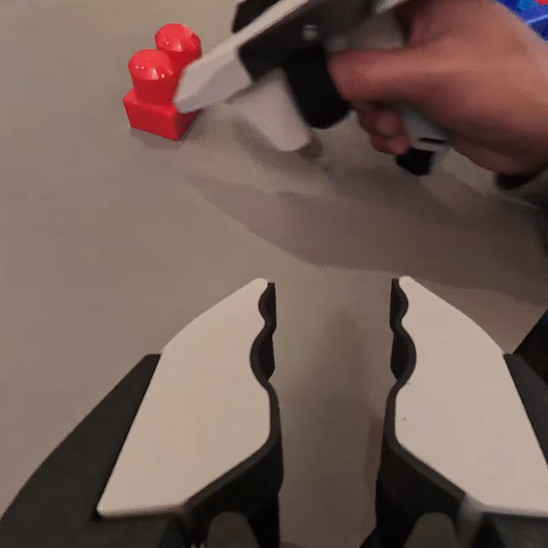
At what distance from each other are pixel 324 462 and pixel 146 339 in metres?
0.100

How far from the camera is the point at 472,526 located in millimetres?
55

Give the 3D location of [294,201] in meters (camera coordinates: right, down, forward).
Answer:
(0.015, -0.043, 0.249)

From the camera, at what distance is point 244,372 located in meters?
0.087

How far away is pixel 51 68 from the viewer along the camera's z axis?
0.992ft

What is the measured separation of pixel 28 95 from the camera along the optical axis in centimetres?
28.5

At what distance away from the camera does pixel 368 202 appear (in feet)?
0.828

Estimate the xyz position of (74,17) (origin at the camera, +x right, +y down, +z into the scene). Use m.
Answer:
(-0.139, -0.185, 0.338)

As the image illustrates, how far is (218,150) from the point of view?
270 millimetres

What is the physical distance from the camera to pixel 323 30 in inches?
6.81

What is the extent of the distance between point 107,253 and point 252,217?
0.258 feet

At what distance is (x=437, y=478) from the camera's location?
5.8 cm

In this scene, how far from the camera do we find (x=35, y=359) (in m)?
0.188

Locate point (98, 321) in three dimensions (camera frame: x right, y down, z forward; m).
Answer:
(-0.079, 0.024, 0.199)
